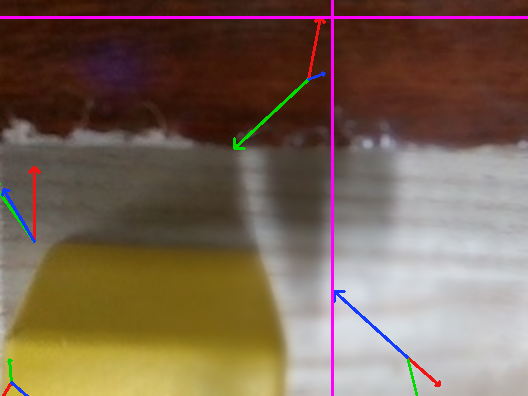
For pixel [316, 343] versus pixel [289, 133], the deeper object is pixel [316, 343].
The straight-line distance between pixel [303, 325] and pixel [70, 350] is seven centimetres.
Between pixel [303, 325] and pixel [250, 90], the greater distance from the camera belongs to pixel [303, 325].
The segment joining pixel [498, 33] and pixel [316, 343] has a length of twelve centimetres.
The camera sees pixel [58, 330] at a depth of fourteen centimetres.
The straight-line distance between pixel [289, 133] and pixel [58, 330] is seven centimetres.
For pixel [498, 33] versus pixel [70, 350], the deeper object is pixel [70, 350].
